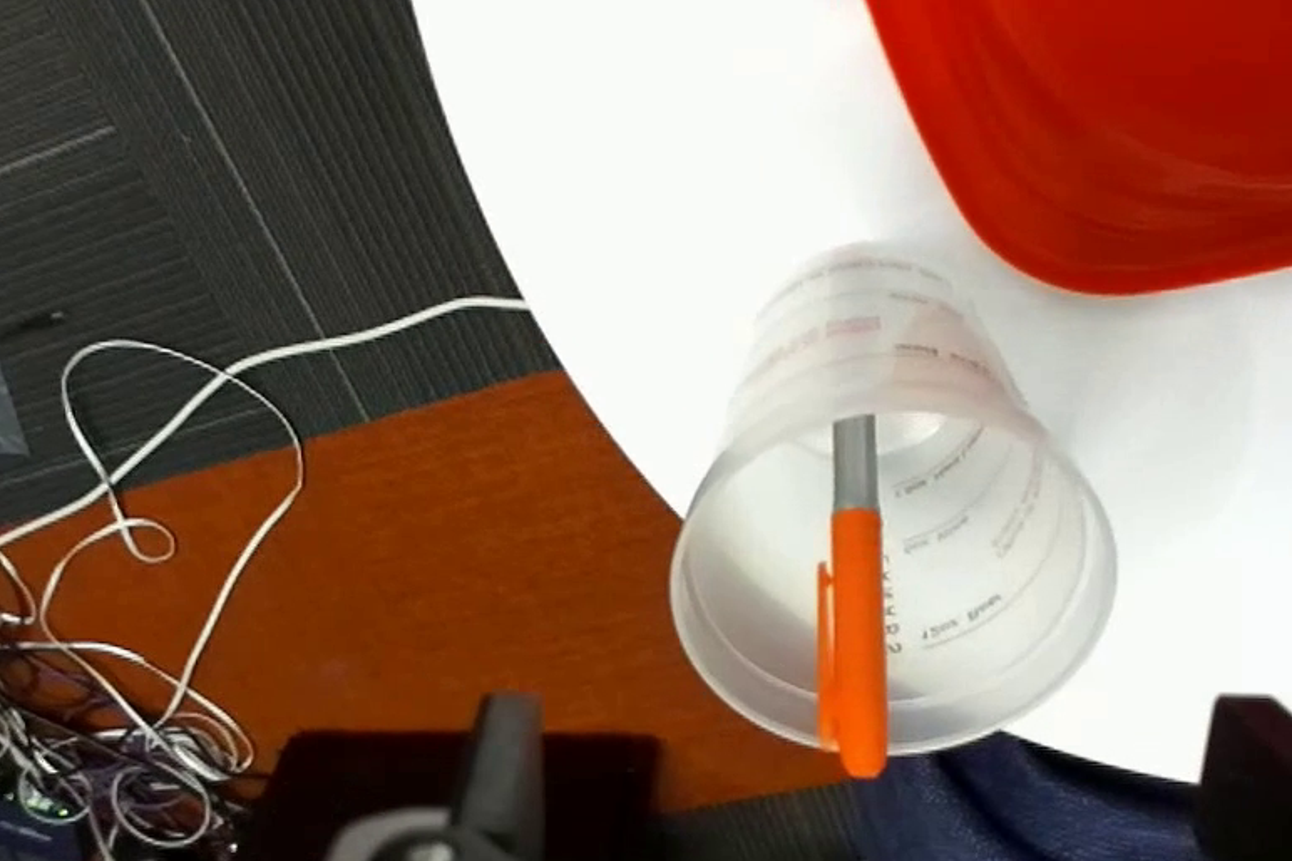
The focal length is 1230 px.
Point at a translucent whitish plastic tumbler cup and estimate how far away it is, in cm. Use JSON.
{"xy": [867, 335], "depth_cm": 27.2}
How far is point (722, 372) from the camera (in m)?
0.373
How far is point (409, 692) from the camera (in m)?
1.343
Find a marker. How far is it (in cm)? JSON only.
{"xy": [852, 600], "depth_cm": 29.4}
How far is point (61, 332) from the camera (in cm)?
113.5
